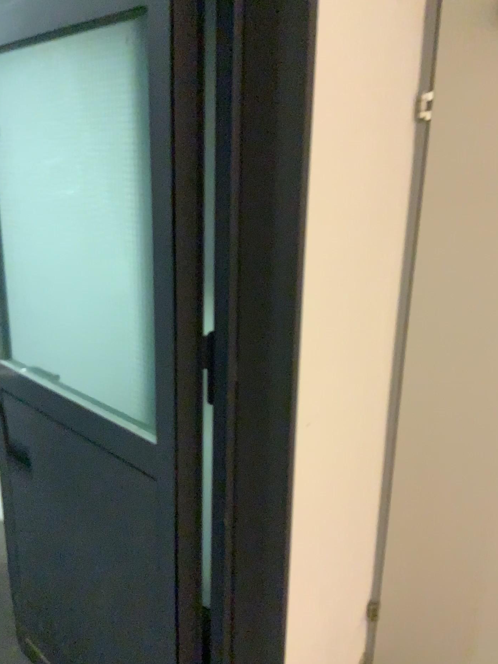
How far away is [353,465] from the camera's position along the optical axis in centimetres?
153

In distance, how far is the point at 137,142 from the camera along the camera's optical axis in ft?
3.44

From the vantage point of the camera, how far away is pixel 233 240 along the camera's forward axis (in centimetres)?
97

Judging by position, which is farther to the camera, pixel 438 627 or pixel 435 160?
pixel 438 627

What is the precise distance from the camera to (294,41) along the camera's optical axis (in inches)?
33.4

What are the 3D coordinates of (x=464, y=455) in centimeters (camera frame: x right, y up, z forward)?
(59, -34, 158)

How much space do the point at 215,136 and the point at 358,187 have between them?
1.27 ft

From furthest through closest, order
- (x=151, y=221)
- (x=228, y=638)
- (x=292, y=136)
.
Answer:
(x=228, y=638) → (x=151, y=221) → (x=292, y=136)

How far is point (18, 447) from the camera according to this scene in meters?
1.66

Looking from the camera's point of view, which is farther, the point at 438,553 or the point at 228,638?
the point at 438,553

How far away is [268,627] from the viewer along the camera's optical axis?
1158 mm

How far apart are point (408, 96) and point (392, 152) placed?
0.15 meters

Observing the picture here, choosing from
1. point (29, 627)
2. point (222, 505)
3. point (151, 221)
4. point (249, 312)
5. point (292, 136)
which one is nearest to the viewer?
point (292, 136)

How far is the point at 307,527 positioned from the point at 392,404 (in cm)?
54

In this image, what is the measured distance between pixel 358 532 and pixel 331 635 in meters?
0.29

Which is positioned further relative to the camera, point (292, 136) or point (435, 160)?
point (435, 160)

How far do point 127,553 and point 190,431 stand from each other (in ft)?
1.31

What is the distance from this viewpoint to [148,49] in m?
0.97

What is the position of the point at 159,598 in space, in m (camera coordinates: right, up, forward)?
(-0.20, -0.59, 1.26)

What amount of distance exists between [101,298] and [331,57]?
659mm

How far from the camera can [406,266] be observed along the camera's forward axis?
1547 mm

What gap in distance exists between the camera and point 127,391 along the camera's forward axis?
1.22 m

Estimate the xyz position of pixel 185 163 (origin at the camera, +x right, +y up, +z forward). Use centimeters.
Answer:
(-11, 30, 101)
